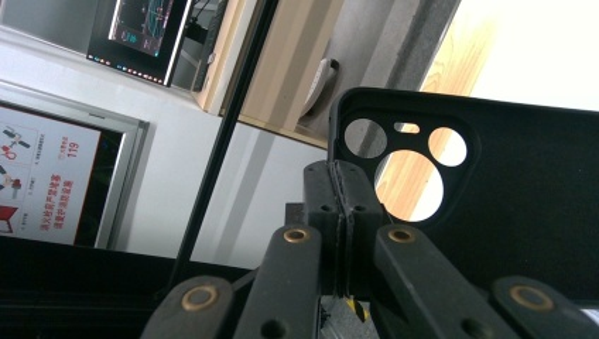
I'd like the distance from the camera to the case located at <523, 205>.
Somewhere near 0.124 meters.
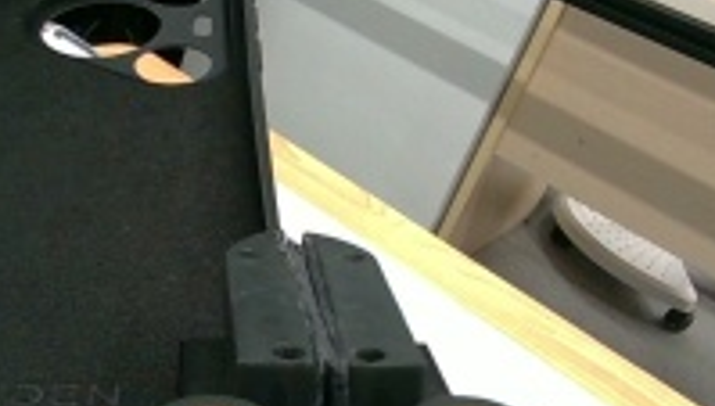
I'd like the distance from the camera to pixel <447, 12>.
Somewhere near 1.531 meters.
